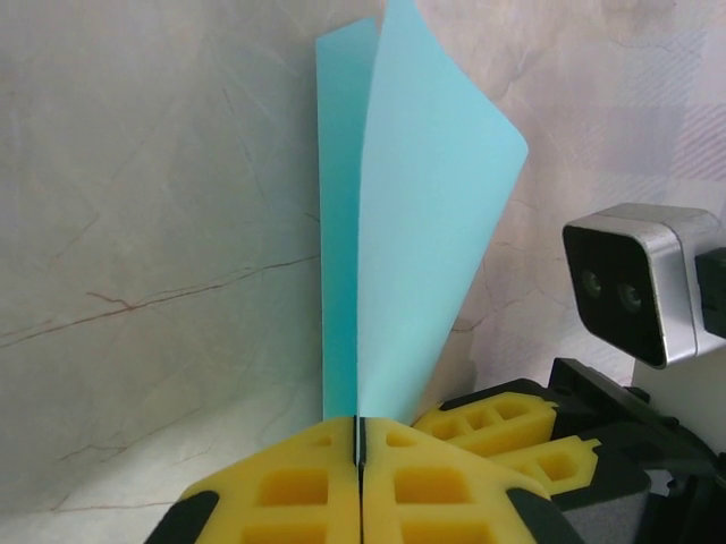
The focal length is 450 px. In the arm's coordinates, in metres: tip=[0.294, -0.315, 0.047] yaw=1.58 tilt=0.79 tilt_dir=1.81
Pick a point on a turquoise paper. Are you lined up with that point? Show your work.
Turquoise paper: at (445, 155)
Going straight down, the gripper lands at: (281, 390)
Gap right in the image ≈ 0.057 m
Gap up in the image ≈ 0.055 m
Image right, in the arm's axes = (cos(yaw), sin(yaw)) = (cos(1.58), sin(1.58)) = (-0.009, 1.000)
Image up, in the arm's axes = (-sin(yaw), cos(yaw)) = (-1.000, -0.009)
Move = gap right × image right + gap up × image up = 0.057 × (-0.009, 1.000) + 0.055 × (-1.000, -0.009) = (-0.056, 0.057) m
New position = tip + move = (0.294, -0.315) + (-0.056, 0.057) = (0.238, -0.258) m
Distance to move = √((-0.056)² + 0.057²) = 0.080 m
Lined up (within 0.02 m)? 0.080 ≥ 0.02, so no
